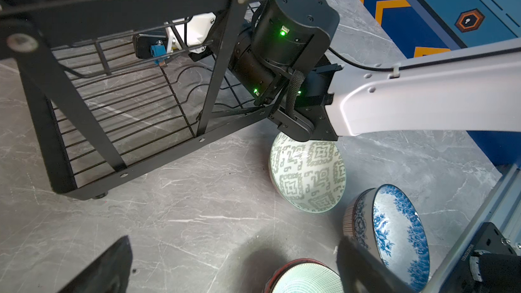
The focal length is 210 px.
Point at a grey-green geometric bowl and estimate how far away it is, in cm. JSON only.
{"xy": [308, 175], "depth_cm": 34.9}
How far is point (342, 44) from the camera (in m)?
0.51
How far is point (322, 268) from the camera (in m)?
0.25
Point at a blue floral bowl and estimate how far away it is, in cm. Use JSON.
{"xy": [381, 208], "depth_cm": 32.7}
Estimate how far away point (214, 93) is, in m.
0.19
